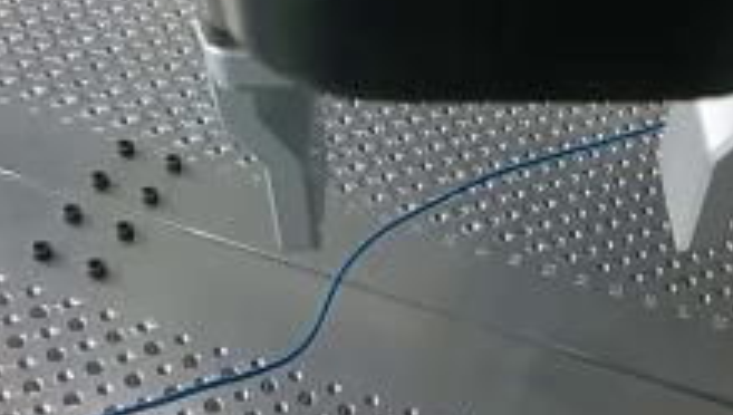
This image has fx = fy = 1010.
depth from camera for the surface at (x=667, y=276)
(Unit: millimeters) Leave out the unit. 587
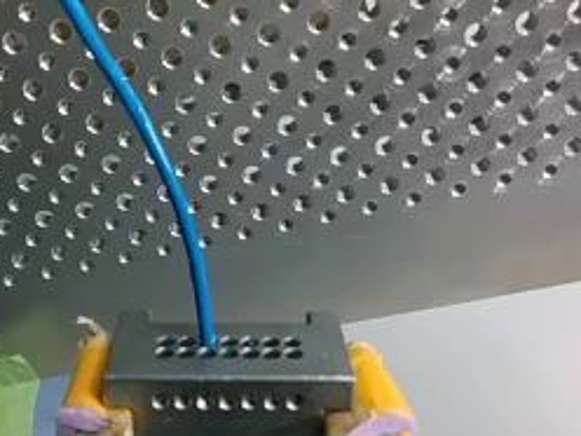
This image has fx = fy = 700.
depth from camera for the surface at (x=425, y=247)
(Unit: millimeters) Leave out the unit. 345
